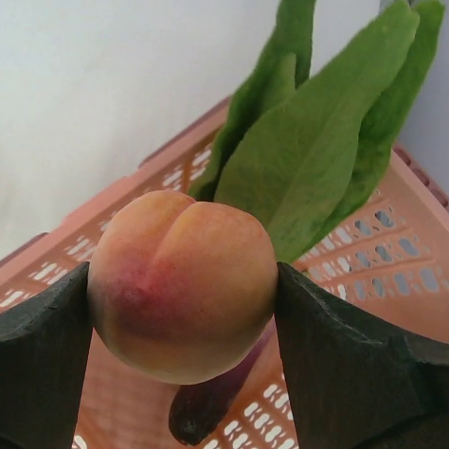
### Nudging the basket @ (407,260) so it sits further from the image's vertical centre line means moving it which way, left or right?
Right

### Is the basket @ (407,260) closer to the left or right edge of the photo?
Right

